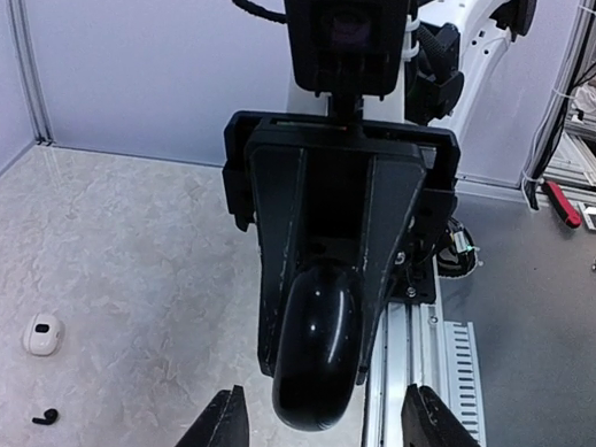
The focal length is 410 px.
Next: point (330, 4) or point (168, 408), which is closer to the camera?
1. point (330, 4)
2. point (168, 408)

1

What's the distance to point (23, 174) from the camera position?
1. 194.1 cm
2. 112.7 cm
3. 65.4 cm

3

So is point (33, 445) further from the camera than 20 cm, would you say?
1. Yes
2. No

1

